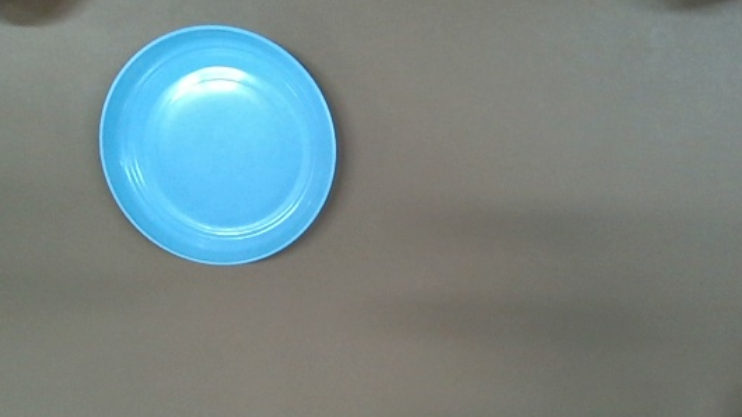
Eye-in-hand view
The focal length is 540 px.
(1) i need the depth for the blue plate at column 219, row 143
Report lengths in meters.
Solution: Close to 0.473m.
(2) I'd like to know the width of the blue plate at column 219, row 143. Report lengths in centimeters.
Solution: It's about 20.2cm across.
